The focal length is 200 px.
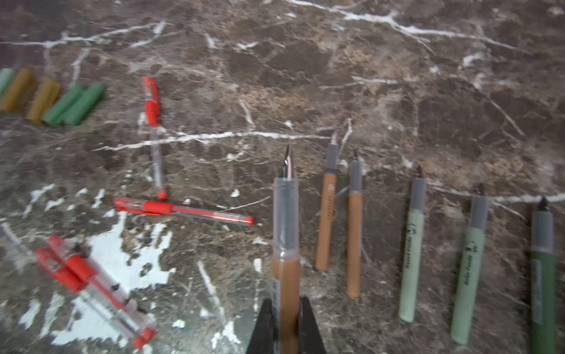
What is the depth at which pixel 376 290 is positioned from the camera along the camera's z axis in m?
0.173

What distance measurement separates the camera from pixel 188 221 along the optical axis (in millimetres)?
207

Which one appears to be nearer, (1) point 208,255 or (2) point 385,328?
(2) point 385,328

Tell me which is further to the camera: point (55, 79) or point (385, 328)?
point (55, 79)

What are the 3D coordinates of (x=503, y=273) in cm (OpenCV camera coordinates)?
(18.1, 7.3, 16.6)

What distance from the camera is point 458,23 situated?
231 millimetres

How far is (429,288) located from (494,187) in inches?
4.14

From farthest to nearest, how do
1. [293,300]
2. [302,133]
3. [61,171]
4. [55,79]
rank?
[55,79]
[61,171]
[302,133]
[293,300]

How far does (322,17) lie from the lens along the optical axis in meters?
0.255

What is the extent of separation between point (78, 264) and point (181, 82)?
0.695 ft

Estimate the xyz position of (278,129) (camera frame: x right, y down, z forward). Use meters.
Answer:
(-0.004, -0.048, 0.222)

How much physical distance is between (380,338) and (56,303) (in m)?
0.307

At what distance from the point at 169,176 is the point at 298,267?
0.631 ft

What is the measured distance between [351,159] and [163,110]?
8.84 inches

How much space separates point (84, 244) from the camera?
0.699 ft

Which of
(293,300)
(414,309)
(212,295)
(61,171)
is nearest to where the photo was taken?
(293,300)

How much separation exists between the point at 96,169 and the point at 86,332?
15.4 centimetres

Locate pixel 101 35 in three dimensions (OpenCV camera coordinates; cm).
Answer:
(-26.1, -18.9, 29.2)

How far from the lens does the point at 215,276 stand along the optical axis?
0.191 meters

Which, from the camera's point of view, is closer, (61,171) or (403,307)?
(403,307)

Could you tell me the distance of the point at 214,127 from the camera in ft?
0.758

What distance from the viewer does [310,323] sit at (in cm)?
7.4

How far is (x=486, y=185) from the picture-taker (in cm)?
18.5
